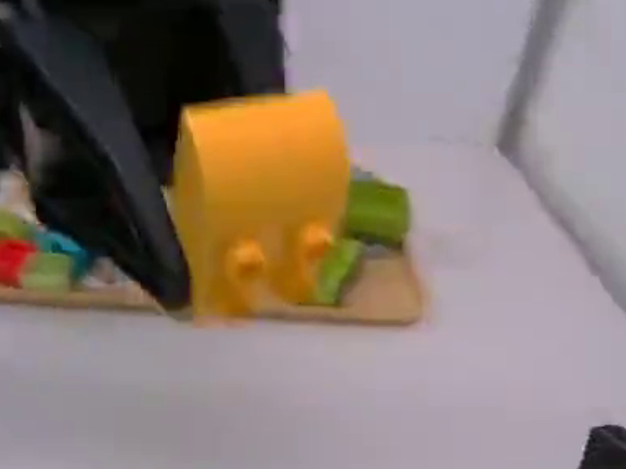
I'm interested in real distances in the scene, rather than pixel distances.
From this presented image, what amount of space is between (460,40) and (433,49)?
0.034 m

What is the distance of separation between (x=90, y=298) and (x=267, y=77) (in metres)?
0.366

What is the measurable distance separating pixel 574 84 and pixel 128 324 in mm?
576

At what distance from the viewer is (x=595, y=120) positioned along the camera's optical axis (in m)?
0.711

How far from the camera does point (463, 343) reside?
527 millimetres

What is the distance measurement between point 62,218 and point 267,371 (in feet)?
1.020

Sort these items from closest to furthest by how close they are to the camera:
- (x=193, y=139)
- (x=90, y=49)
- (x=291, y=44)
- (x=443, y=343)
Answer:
(x=193, y=139) → (x=90, y=49) → (x=443, y=343) → (x=291, y=44)

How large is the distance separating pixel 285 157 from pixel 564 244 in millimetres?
624

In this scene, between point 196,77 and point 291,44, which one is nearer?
point 196,77

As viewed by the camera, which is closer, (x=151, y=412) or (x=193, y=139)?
(x=193, y=139)

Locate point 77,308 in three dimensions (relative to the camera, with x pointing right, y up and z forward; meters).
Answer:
(-0.186, -0.058, 0.495)

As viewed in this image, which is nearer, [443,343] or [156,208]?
[156,208]

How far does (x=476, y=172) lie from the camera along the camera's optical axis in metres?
0.818

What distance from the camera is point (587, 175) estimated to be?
2.363ft

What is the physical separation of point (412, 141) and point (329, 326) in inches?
16.65

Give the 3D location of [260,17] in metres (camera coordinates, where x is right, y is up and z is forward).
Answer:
(-0.016, 0.064, 0.187)

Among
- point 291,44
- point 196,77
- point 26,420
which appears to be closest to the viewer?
point 196,77

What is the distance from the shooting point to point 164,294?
0.480 ft

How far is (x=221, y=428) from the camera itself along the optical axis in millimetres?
417

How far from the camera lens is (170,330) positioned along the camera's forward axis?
19.27 inches

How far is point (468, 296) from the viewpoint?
584mm

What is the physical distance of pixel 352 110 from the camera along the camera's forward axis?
84.7 cm

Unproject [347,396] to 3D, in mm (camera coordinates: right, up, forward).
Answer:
(24, -115, 458)
